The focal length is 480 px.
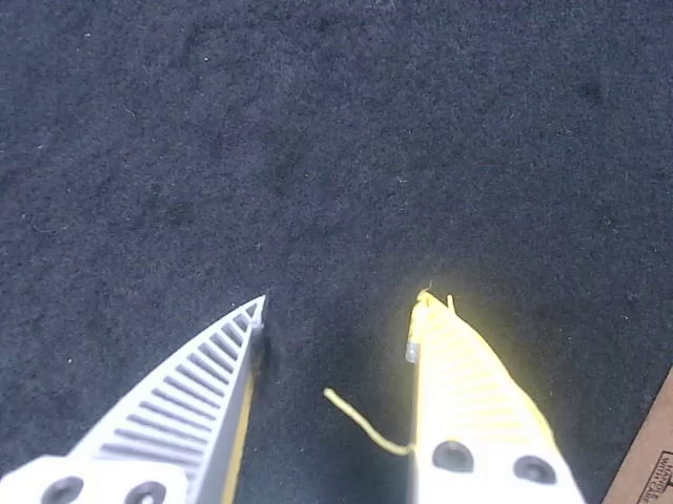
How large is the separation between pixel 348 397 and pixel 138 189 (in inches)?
4.16

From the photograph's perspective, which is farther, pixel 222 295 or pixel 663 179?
pixel 663 179

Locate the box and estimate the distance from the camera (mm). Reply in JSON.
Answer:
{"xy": [652, 462], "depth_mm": 168}

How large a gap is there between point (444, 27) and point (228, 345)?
0.548 feet

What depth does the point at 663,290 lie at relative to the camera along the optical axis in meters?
0.19

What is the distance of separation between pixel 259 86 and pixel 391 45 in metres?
0.06

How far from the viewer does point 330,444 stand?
0.540ft

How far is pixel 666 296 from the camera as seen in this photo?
19.4 centimetres

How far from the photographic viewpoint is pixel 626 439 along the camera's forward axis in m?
0.18

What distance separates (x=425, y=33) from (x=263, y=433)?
172 mm

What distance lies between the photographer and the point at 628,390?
0.18 metres

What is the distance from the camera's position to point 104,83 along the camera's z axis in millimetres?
180

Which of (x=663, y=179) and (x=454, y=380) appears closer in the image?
(x=454, y=380)

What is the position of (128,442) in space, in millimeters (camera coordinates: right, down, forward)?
(-34, 34, 84)

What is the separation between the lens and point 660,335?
0.19 meters

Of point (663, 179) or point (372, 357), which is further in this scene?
point (663, 179)

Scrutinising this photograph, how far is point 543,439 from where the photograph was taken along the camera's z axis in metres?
0.08

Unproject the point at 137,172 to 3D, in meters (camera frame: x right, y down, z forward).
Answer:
(-0.068, -0.027, 0.175)
